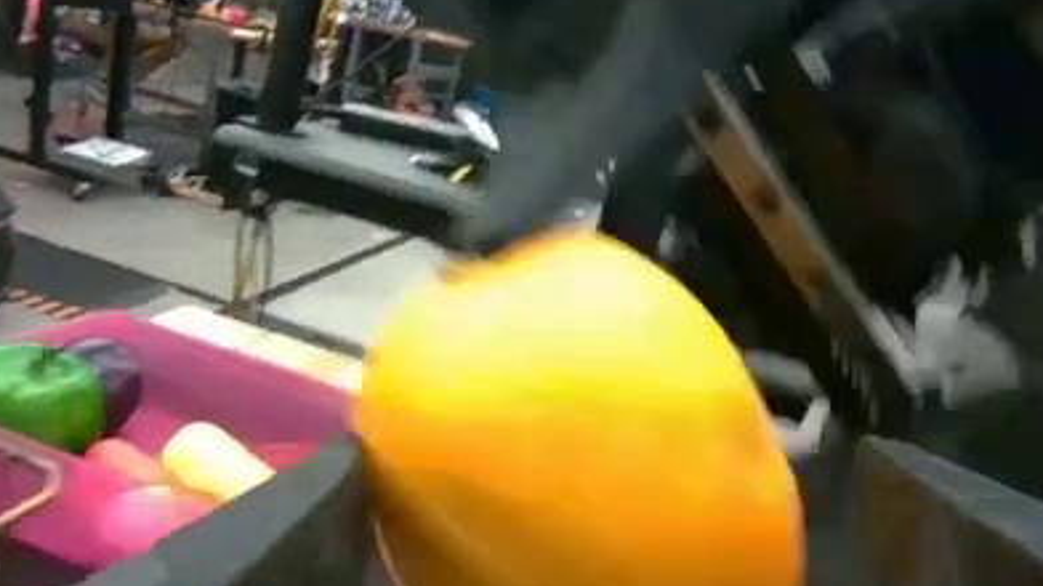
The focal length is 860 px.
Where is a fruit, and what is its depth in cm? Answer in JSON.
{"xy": [581, 475], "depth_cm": 9.8}
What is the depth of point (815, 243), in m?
0.168
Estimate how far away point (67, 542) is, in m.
0.462
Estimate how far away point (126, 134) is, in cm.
470.7
